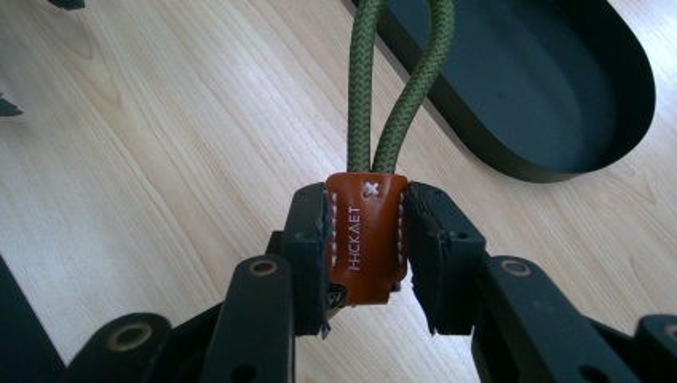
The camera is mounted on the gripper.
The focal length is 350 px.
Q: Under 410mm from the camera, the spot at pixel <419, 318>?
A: Yes.
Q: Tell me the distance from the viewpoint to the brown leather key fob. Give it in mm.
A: 97mm.
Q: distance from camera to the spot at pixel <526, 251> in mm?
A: 243mm.
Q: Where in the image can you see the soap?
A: I can't find the soap in this picture.
